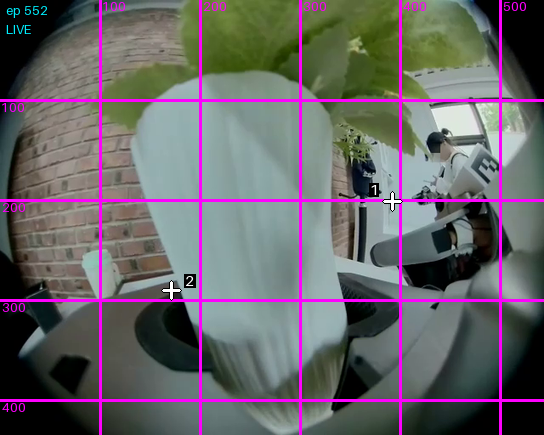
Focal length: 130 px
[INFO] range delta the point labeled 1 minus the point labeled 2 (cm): 110.9
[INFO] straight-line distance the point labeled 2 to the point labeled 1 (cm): 217.7
